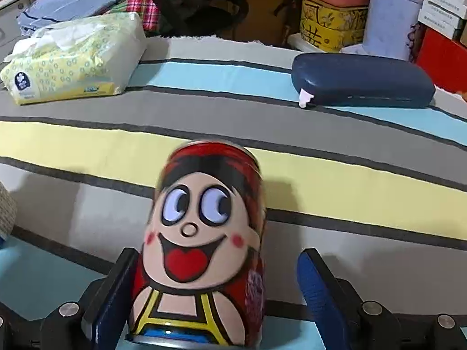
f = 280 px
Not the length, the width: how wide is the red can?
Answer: 4.4 centimetres
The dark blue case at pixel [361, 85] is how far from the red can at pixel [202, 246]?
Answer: 18.9 centimetres
